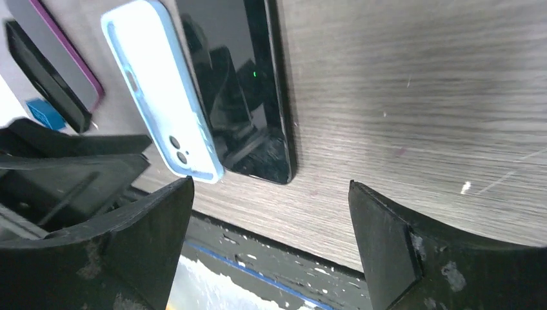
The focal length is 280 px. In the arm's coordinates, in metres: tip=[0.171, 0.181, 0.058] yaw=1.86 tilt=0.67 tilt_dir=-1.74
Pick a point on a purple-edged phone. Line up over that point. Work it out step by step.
Purple-edged phone: at (33, 17)
Where the gripper would land: (313, 148)
Offset right in the picture ≈ -0.343 m
Offset up in the picture ≈ 0.050 m
Picture right, in the arm's axes = (cos(yaw), sin(yaw)) = (cos(1.86), sin(1.86)) = (-0.285, 0.958)
Picture up, in the arm's axes = (-sin(yaw), cos(yaw)) = (-0.958, -0.285)
Move = offset right × picture right + offset up × picture up = -0.343 × (-0.285, 0.958) + 0.050 × (-0.958, -0.285) = (0.050, -0.343) m
Target = tip + move = (0.171, 0.181) + (0.050, -0.343) = (0.221, -0.162) m
Length of the move = √(0.050² + (-0.343)²) = 0.347 m
Lined up to begin with (within 0.02 m)? 0.347 ≥ 0.02, so no
